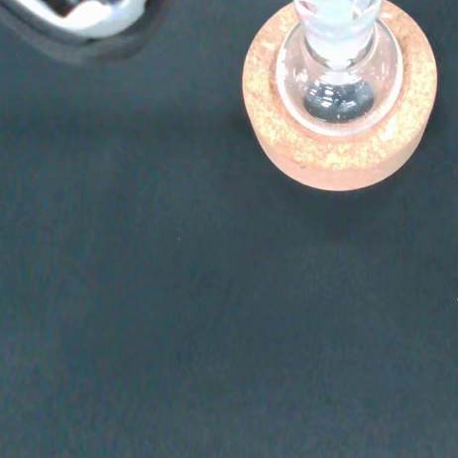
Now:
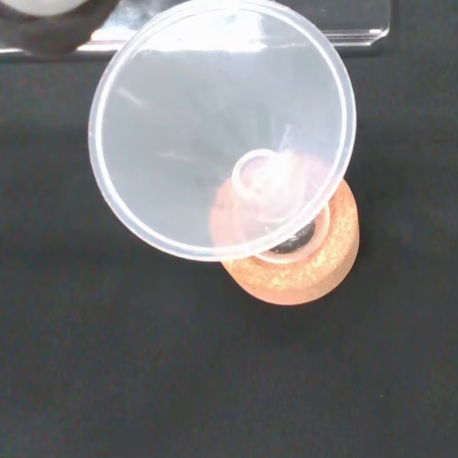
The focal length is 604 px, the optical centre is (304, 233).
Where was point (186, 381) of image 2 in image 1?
[215, 282]
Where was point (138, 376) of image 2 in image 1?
[153, 277]
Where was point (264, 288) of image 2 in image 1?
[317, 167]
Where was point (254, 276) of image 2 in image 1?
[304, 151]
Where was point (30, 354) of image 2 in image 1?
[11, 250]
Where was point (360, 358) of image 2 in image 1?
[430, 254]
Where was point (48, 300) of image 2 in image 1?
[29, 183]
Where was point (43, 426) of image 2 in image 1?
[35, 339]
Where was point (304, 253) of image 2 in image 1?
[368, 122]
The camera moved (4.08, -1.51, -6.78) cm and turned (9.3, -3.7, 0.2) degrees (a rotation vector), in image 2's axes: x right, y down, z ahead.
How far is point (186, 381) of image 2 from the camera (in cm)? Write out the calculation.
In image 1: (215, 282)
Lens distortion: small
Without the rotation = (215, 282) rotated by (-9.3, 3.7, -0.2) degrees = (253, 382)
Parallax in x = 253 − 186 = 67 px
Pixels from centre = 253 − 304 = -51 px
Depth = (focal length × move right − pixels from centre × move ahead) ÷ parallax = (604 × 4.08 − (-51) × (-6.78)) ÷ 67 = (2464.32 − 345.78) ÷ 67 = 2118.54 ÷ 67 = 31.6 cm
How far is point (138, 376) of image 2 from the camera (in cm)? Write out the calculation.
In image 1: (153, 277)
Lens distortion: small
Without the rotation = (153, 277) rotated by (-9.3, 3.7, -0.2) degrees = (191, 377)
Parallax in x = 191 − 138 = 53 px
Pixels from centre = 191 − 304 = -113 px
Depth = (focal length × move right − pixels from centre × move ahead) ÷ parallax = (604 × 4.08 − (-113) × (-6.78)) ÷ 53 = (2464.32 − 766.14) ÷ 53 = 1698.18 ÷ 53 = 32.0 cm
